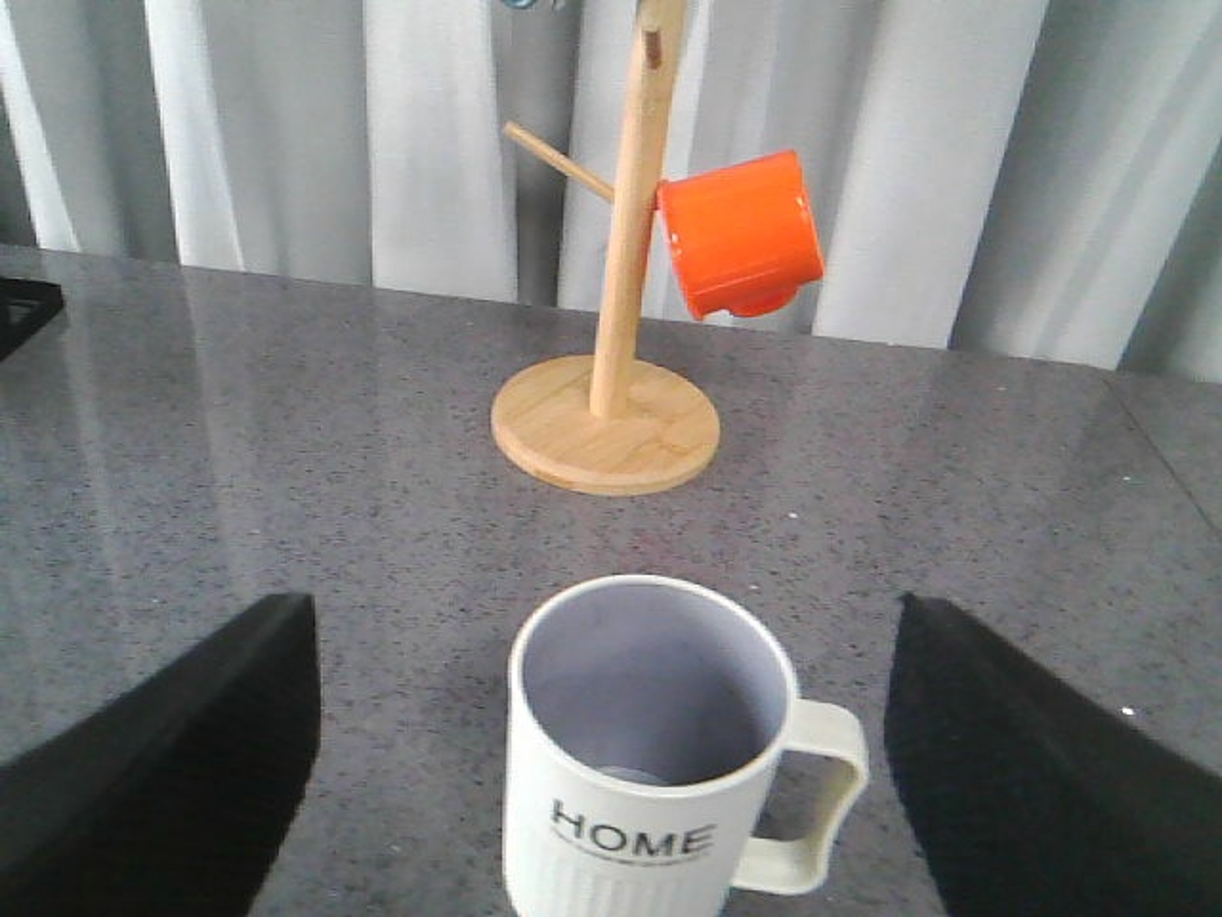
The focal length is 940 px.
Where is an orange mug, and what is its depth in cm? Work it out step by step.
Pixel: (739, 220)
Edge pixels: (725, 169), (760, 314)
Size in the image = sqrt((760 - 725)^2 + (314 - 169)^2) = 149 px
Real size: about 7.6 cm
Depth = focal length * real size / size in the image = 940 * 7.6 / 149 = 47.9 cm
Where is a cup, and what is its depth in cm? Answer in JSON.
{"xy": [655, 705], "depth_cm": 32.9}
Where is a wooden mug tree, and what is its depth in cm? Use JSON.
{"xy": [608, 421], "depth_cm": 53.0}
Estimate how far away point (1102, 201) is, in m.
0.595
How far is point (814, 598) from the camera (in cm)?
44.2
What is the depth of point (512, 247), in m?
0.646
